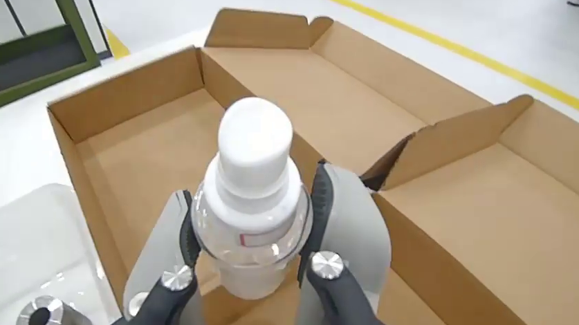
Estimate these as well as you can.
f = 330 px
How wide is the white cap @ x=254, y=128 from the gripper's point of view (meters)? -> 0.016
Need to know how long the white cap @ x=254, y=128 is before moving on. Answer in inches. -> 1.0
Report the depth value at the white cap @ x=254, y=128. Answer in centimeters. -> 7.8
